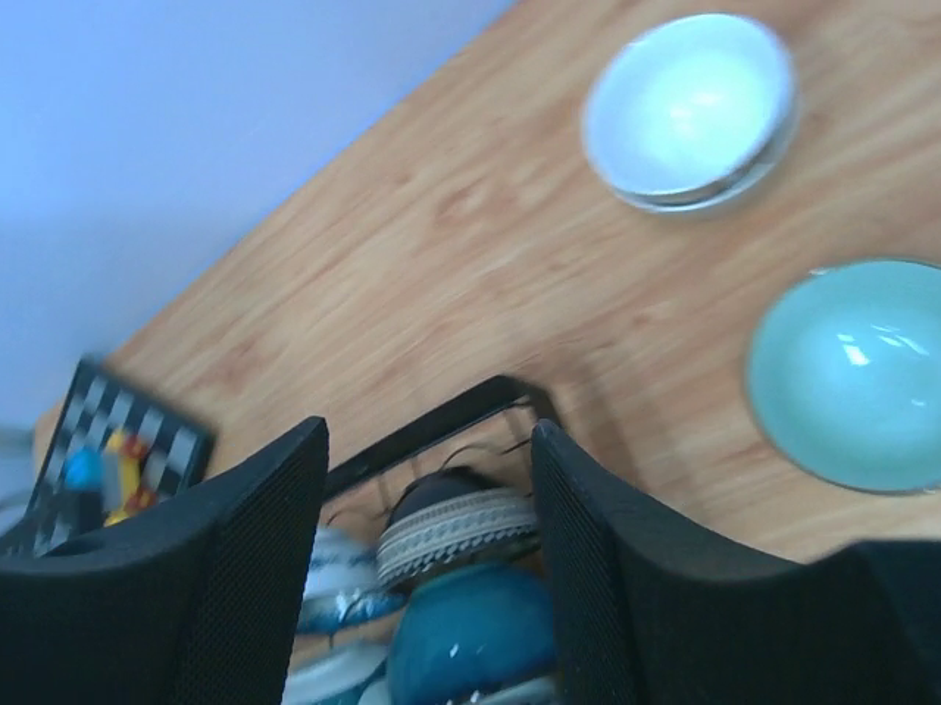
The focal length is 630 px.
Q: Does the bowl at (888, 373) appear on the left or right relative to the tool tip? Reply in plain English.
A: Aligning the TCP with the bowl at (888, 373) requires a shift to the right.
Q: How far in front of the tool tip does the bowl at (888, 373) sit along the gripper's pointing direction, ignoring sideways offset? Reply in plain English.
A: Only counting the approach direction, the bowl at (888, 373) is forward of the fingertip plane by 12.3cm.
